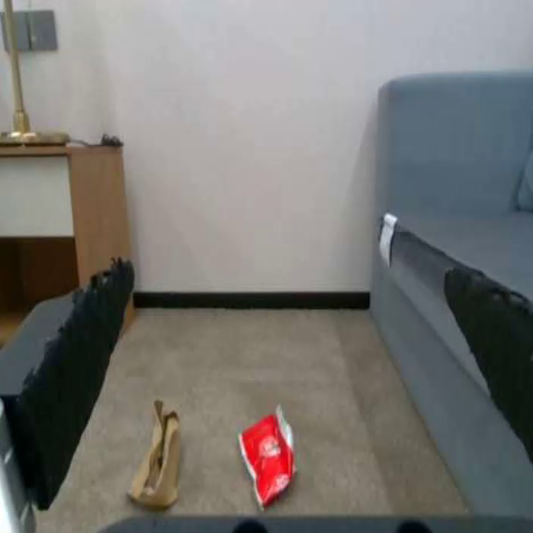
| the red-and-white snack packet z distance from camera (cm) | 68.4 |
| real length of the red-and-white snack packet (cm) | 13.5 |
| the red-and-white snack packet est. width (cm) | 9.2 |
